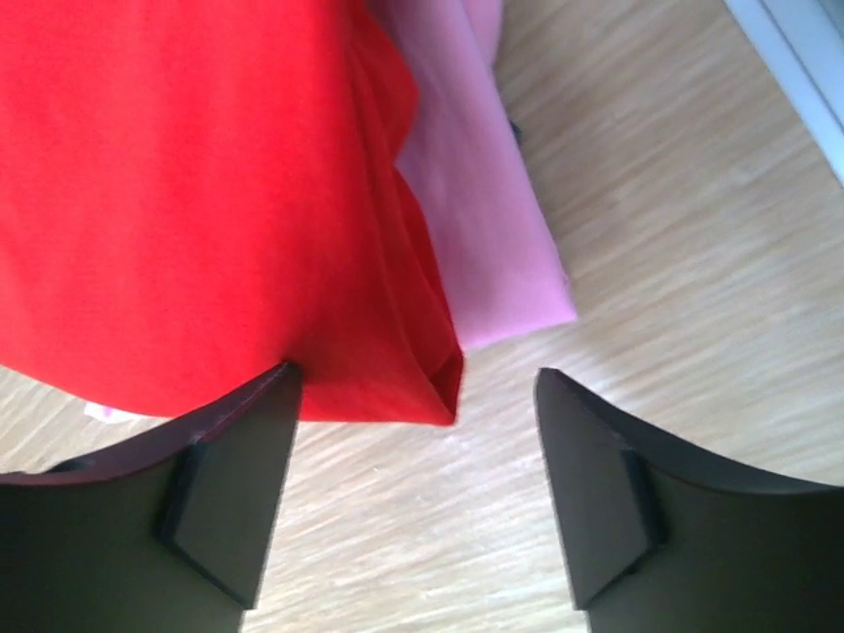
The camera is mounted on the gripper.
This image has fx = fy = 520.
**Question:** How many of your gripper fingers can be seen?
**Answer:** Two gripper fingers can be seen.

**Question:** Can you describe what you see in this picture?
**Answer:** Red fabric lies over a pink piece of cloth on a light wood-grain surface, with two dark gripper fingers reaching in from the bottom corners.

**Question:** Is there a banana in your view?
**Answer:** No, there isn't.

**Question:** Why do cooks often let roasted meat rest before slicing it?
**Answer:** Resting helps the meat keep more of its juices when it is cut.

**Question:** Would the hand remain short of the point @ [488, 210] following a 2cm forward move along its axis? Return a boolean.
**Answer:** true

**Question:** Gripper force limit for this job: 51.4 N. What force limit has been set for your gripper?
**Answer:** 51.4 N

